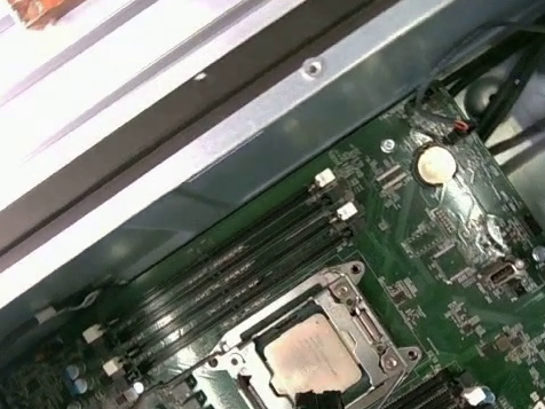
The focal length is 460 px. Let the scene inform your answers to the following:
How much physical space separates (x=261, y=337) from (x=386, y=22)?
183 mm

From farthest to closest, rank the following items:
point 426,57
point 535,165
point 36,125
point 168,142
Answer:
point 36,125
point 535,165
point 426,57
point 168,142

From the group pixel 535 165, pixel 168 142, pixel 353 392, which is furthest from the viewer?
pixel 535 165

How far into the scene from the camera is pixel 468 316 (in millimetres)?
239

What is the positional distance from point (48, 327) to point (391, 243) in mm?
185

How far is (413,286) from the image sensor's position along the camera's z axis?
242 mm

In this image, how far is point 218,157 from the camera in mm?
103

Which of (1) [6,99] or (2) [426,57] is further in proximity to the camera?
(1) [6,99]

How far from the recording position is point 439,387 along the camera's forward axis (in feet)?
0.762

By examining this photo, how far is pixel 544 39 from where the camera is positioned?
0.246m

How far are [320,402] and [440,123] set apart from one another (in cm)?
17.1

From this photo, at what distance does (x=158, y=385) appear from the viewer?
249mm

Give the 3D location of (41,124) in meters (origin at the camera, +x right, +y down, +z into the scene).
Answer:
(-0.143, -0.049, 0.288)

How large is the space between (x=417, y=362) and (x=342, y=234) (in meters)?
0.081

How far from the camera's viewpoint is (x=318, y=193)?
9.71 inches

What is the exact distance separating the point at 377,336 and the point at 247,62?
0.178 meters

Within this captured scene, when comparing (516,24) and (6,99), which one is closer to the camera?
(516,24)

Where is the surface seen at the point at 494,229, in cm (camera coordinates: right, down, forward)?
(12.1, 1.4, 24.1)

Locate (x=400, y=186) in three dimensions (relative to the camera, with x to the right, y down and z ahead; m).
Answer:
(0.070, -0.010, 0.247)

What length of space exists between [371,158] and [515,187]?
0.284ft

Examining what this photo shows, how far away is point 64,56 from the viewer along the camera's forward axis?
0.952 ft

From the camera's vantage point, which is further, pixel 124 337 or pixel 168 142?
pixel 124 337

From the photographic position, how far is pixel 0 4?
0.965 ft
